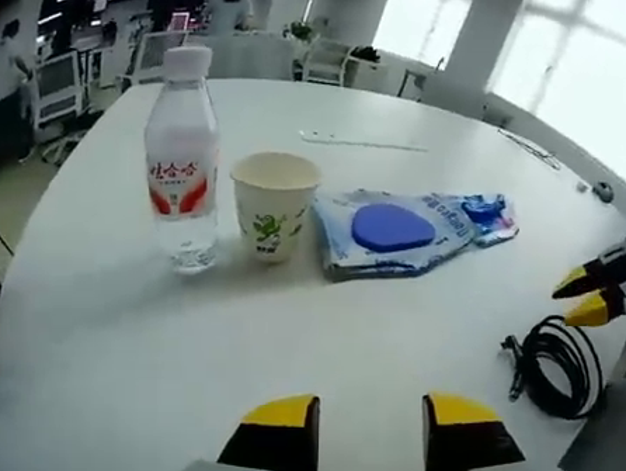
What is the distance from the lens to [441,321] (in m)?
0.242

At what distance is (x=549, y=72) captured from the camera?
1.744 metres

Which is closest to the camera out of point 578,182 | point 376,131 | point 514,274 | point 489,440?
point 489,440

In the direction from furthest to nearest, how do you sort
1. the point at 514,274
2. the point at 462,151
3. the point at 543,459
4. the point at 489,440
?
the point at 462,151
the point at 514,274
the point at 543,459
the point at 489,440

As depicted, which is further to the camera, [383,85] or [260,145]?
[383,85]

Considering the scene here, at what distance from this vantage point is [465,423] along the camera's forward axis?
0.074 meters

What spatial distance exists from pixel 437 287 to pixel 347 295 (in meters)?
0.098

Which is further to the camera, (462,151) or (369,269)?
(462,151)

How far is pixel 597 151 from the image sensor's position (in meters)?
1.502

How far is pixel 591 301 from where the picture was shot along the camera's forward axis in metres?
0.179

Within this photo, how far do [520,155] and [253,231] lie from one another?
3.905 feet

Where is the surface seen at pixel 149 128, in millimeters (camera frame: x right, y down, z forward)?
(-110, -71, 164)

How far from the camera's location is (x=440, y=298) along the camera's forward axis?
0.265 meters

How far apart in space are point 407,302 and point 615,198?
2.497 meters

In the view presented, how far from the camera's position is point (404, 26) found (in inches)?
127.74

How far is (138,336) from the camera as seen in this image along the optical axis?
0.613 feet

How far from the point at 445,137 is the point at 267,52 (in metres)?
0.758

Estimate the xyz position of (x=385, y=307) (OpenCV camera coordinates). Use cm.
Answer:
(6.2, 6.2, 24.8)

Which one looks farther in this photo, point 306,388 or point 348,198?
point 348,198

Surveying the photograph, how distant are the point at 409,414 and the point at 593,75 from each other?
2.937 meters

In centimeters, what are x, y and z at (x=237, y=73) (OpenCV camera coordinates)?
(-31.3, -61.6, 99.7)

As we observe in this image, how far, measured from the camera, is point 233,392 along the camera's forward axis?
0.171 meters

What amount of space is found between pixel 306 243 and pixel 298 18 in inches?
213.45
